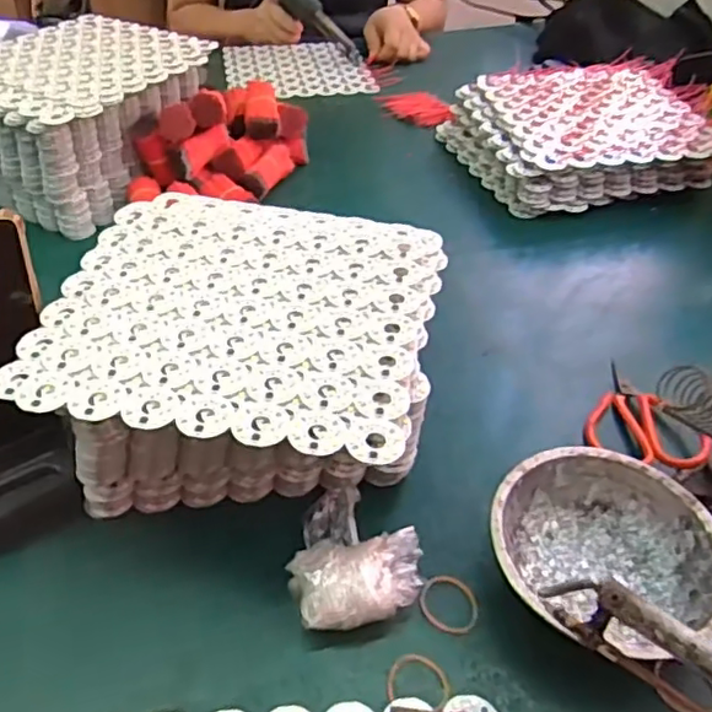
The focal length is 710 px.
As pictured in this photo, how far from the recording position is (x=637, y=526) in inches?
17.95

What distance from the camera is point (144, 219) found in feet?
1.72

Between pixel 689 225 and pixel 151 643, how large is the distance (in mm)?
685

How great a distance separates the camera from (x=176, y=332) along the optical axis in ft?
1.42

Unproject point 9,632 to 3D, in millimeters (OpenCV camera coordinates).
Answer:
(-195, 154, 396)

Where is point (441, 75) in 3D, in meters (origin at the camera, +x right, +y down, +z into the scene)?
(0.123, -0.412, 1.022)

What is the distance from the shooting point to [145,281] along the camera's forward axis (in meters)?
0.47

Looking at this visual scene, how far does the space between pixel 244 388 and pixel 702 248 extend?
59.9cm

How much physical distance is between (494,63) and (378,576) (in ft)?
2.87

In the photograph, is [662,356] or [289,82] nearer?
[662,356]

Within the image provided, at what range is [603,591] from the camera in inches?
12.16

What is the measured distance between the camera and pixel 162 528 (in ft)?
1.50

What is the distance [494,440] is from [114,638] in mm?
282

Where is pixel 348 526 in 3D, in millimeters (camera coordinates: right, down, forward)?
(-6, 105, 450)

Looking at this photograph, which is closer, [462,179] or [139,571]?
[139,571]

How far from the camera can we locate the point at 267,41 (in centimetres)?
111.3

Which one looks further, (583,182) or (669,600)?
(583,182)

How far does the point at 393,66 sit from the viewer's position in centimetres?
105.6

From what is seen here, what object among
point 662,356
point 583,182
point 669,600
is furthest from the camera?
point 583,182

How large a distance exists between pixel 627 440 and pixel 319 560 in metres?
0.25

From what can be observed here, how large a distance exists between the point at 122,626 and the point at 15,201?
1.593 ft

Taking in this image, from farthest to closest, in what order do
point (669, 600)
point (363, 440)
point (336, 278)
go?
point (336, 278)
point (669, 600)
point (363, 440)

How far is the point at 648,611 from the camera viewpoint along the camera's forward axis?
0.980 ft
